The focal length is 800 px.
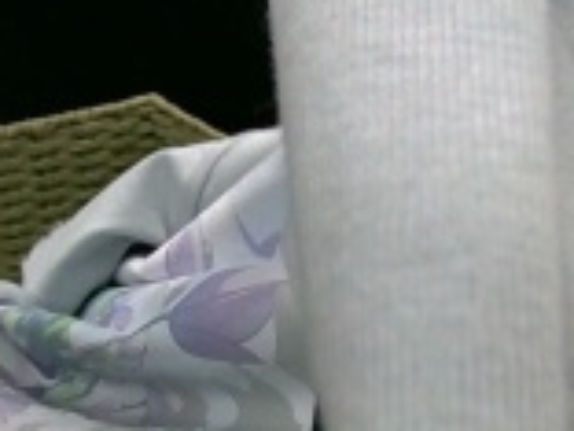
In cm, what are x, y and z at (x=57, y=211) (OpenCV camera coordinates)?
(-15.1, -0.1, 55.7)

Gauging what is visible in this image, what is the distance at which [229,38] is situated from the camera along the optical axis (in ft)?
4.940

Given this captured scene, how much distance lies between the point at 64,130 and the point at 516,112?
0.517m

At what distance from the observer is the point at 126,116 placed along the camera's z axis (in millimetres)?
577

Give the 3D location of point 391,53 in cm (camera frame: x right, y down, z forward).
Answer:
(0.8, -1.3, 6.4)

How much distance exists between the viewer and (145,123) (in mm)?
585

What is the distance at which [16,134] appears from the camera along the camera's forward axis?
532 millimetres

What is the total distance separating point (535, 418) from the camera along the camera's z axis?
5.8cm

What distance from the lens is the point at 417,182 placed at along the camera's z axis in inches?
2.41

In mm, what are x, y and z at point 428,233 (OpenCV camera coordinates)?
(11, 1, 60)

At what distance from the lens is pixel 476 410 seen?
58 mm

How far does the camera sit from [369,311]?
0.061 meters

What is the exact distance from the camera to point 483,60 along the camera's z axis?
6.3 cm

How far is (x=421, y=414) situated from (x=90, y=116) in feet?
1.727
